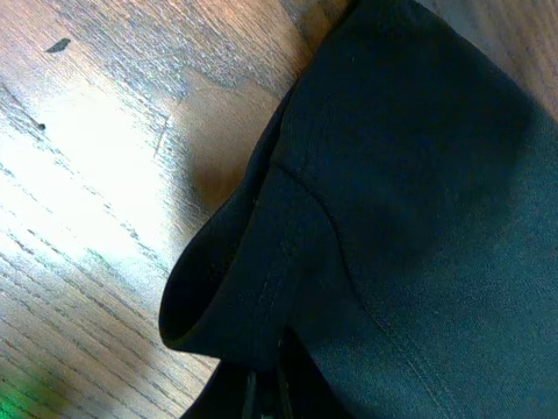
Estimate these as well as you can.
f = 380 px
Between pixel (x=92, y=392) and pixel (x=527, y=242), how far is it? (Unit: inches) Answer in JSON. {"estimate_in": 6.3}
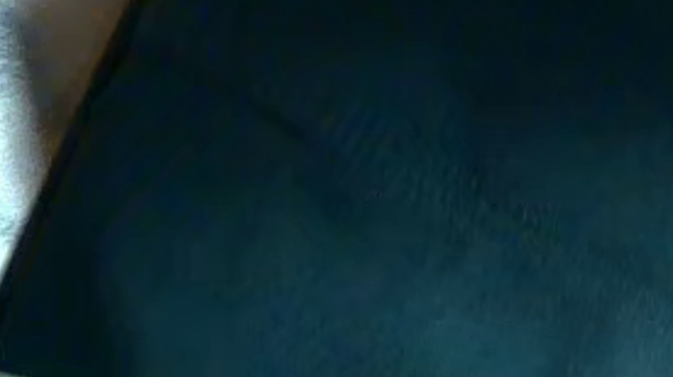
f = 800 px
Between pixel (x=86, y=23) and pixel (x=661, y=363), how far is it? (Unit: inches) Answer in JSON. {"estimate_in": 4.1}
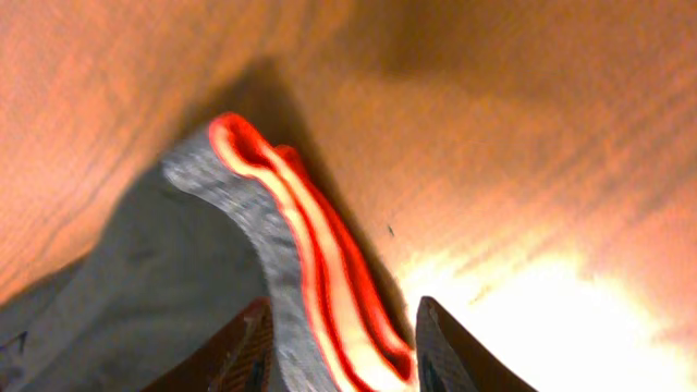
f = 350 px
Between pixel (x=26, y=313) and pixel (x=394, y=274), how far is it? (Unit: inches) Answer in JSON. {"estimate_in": 15.0}
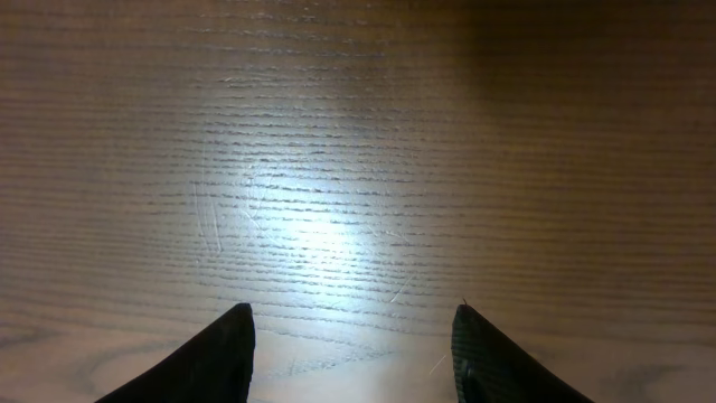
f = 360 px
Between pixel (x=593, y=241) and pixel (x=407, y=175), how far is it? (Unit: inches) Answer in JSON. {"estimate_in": 3.7}
